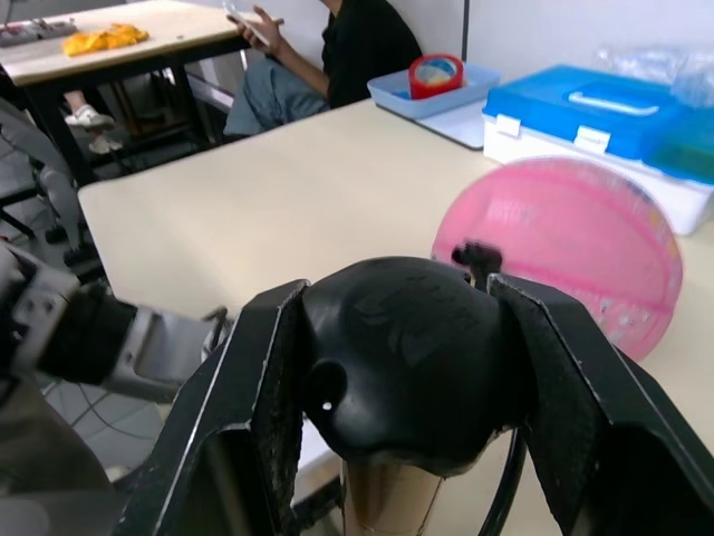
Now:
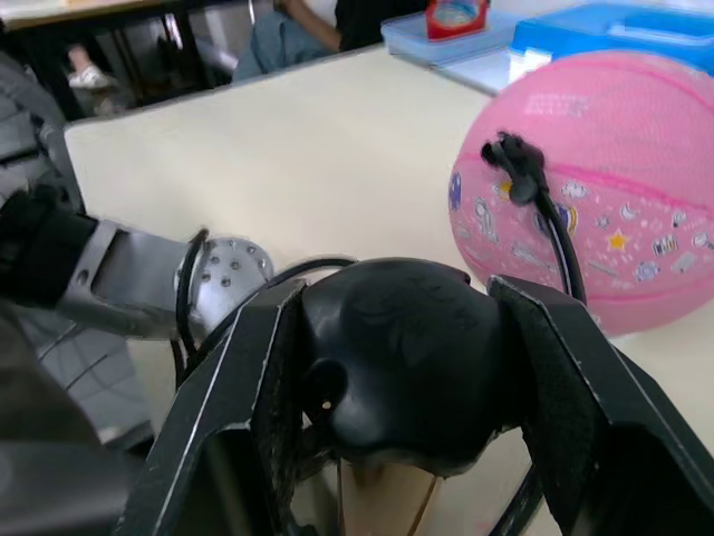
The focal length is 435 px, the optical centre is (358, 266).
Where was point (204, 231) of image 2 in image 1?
[224, 310]
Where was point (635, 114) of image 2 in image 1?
[573, 224]
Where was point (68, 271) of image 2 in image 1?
[120, 357]
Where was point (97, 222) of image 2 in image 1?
[135, 309]
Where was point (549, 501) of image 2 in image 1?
on the gripper
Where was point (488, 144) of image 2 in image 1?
[457, 250]
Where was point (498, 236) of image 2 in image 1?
hidden
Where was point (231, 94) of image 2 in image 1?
[231, 151]
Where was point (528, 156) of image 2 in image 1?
[491, 260]
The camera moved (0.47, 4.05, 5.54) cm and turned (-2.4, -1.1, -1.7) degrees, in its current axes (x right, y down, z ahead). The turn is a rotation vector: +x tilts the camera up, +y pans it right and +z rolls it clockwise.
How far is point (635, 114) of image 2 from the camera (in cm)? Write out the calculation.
Same point in image 1: (573, 224)
Lens distortion: small
Corrected for the turn = (573, 224) rotated by (2.4, 1.1, 1.7) degrees = (586, 212)
Shift in y = 212 - 114 = 98 px
Pixels from centre = 212 - 266 = -54 px
Depth = (focal length * move down - pixels from centre * move ahead) / shift = (435 * 4.05 - (-54) * 5.54) / 98 = (1761.75 - (-299.16)) / 98 = 2060.91 / 98 = 21.0 cm
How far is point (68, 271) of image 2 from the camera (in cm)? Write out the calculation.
Same point in image 1: (120, 357)
Lens distortion: small
Corrected for the turn = (120, 357) rotated by (2.4, 1.1, 1.7) degrees = (130, 330)
Shift in x = 130 - 68 = 62 px
Pixels from centre = 130 - 358 = -228 px
Depth = (focal length * move right - pixels from centre * move ahead) / shift = (435 * 0.47 - (-228) * 5.54) / 62 = (204.45 - (-1263.12)) / 62 = 1467.57 / 62 = 23.7 cm
